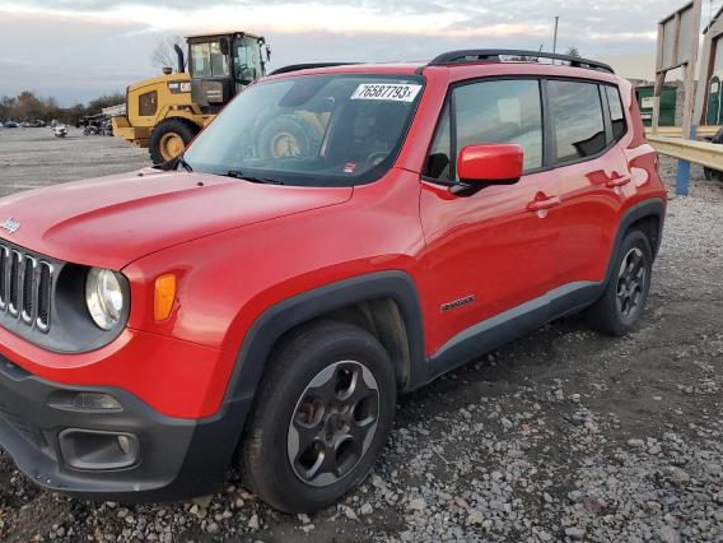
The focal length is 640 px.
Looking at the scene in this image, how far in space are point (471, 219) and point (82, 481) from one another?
6.26 feet

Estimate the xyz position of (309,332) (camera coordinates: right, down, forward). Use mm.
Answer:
(-193, 226, 2386)

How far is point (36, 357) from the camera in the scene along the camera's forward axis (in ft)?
6.88

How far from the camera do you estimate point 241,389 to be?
213 cm

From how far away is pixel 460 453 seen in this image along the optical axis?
10.0 ft

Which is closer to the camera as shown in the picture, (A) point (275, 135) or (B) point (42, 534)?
(B) point (42, 534)

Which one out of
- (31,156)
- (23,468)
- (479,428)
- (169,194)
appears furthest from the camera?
(31,156)

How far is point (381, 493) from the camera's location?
2726 mm

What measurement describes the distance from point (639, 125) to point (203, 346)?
148 inches

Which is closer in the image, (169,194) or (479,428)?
(169,194)

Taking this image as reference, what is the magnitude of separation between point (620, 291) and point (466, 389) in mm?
1485

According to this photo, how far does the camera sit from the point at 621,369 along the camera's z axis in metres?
4.04

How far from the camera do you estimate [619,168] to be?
162 inches

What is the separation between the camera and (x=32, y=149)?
2867cm

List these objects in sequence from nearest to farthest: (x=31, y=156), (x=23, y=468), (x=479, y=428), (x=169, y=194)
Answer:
(x=23, y=468), (x=169, y=194), (x=479, y=428), (x=31, y=156)

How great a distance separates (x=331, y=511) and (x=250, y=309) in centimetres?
103

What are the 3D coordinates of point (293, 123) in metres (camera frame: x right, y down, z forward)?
(-0.36, -0.78, 3.34)

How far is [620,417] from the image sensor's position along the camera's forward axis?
343cm

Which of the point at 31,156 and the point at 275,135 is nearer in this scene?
the point at 275,135

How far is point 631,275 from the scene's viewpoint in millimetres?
4533

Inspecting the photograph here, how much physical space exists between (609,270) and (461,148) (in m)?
1.68

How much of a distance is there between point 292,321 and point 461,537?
1082mm

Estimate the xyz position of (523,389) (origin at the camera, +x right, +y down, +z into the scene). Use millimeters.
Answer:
(934, 677, 3710)
